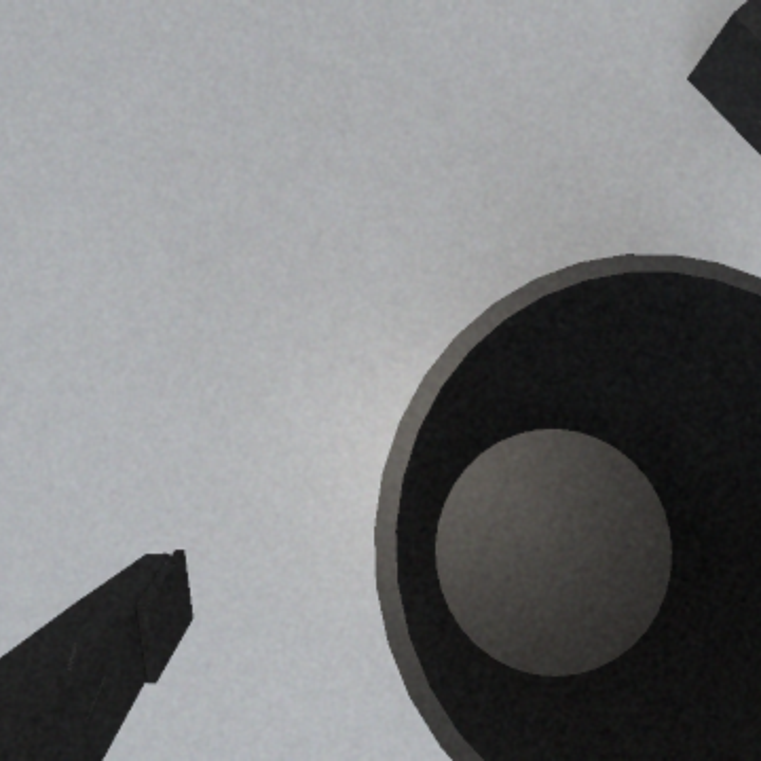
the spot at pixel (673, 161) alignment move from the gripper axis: right: 51mm and up: 59mm
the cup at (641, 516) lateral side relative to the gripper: right
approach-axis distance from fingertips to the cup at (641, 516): 63mm
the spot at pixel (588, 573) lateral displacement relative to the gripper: right: 24mm
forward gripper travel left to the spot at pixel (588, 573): 55mm
